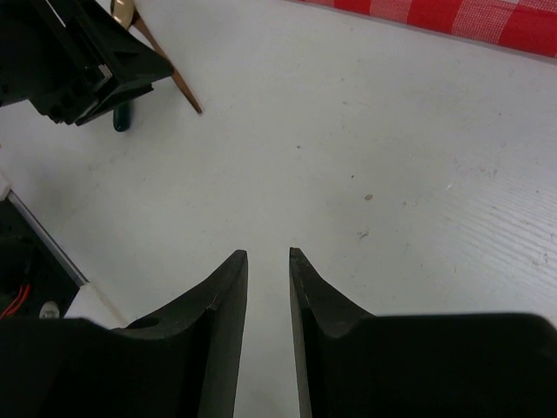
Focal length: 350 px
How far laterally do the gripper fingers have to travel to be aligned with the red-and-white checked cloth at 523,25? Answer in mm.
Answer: 156mm to the right.
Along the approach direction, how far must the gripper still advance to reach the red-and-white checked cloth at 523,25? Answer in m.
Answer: Approximately 0.140m.
